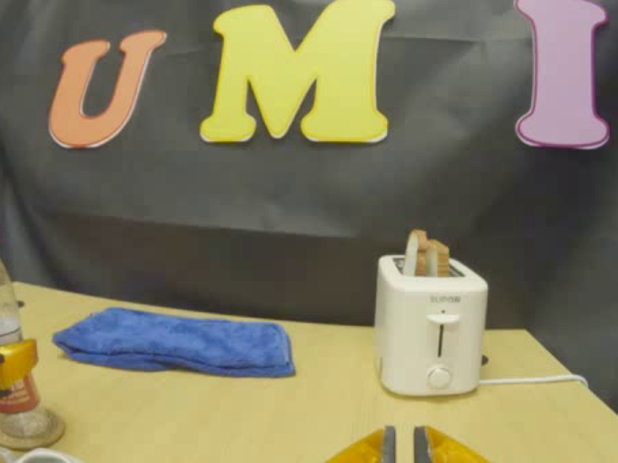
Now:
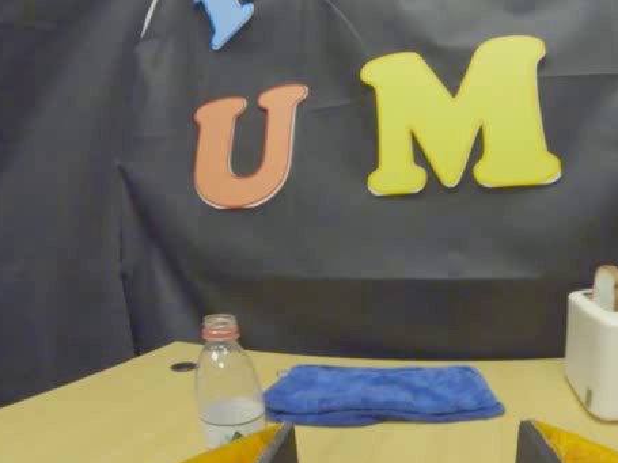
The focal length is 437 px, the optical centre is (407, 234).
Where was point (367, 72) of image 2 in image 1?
[220, 22]
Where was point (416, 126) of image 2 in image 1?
[253, 76]
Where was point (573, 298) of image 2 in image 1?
[382, 261]
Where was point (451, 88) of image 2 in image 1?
[294, 42]
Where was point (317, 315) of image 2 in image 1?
[138, 264]
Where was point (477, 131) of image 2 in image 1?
[310, 84]
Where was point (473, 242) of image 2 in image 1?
[288, 197]
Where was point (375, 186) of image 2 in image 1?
[206, 133]
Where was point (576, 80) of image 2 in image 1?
[420, 43]
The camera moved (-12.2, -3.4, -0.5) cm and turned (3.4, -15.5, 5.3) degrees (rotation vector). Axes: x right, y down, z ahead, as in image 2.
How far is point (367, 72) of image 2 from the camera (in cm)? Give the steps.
In image 1: (220, 22)
Lens distortion: too large to triangulate
Estimated depth ≈ 84.8 cm
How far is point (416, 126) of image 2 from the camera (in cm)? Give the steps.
In image 1: (253, 76)
Lens distortion: too large to triangulate
Estimated depth ≈ 81.0 cm
